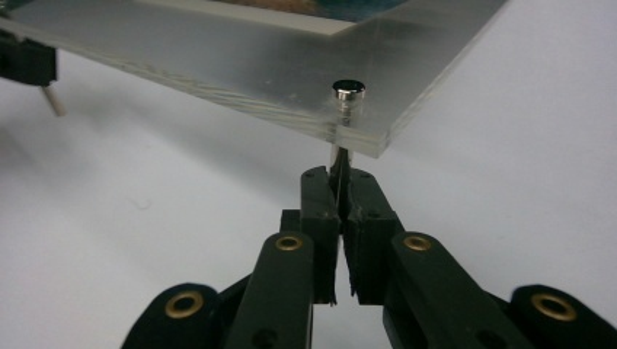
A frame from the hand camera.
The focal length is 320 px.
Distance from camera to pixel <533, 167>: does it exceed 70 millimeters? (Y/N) Y.
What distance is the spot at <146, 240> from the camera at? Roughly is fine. 177 millimeters.
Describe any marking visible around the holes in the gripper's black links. The holes are ringed with brass-coloured circles.
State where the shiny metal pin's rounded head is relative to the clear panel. On top of the panel's corner
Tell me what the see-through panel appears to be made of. It appears to be made of clear acrylic or glass.
